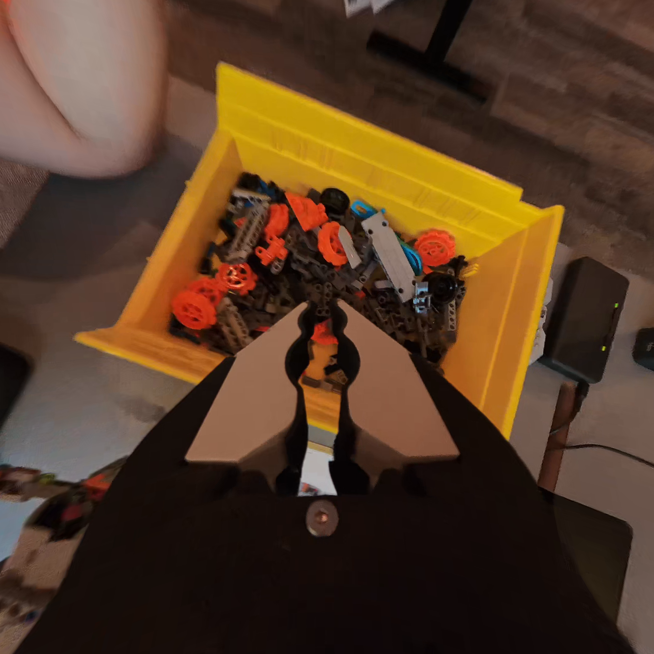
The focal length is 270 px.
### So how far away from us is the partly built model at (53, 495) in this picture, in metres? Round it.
0.16

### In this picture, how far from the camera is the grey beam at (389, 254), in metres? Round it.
0.27

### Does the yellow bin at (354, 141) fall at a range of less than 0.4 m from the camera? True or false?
True.

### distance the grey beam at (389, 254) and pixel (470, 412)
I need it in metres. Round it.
0.21

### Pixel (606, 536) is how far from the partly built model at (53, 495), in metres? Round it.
0.48

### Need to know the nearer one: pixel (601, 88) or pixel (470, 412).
pixel (470, 412)

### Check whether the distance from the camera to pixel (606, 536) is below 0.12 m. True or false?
False.

